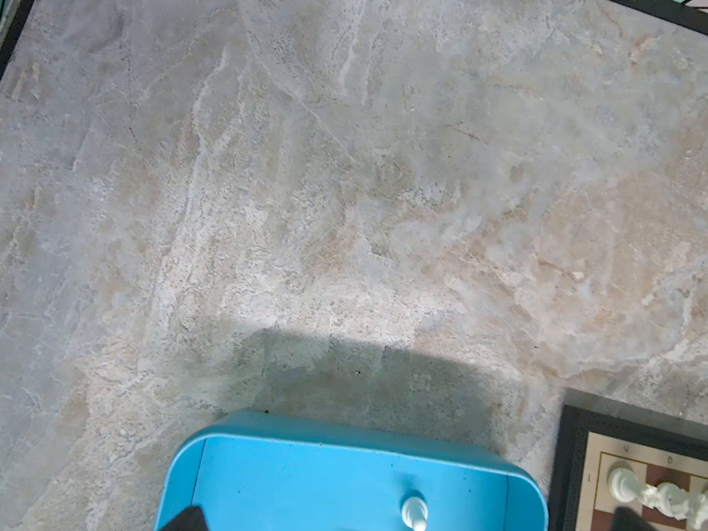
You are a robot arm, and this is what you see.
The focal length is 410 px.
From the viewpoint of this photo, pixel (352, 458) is 24.7 centimeters away.
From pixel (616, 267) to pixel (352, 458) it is 21.7 centimeters.
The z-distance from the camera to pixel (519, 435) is 25.2 centimeters.
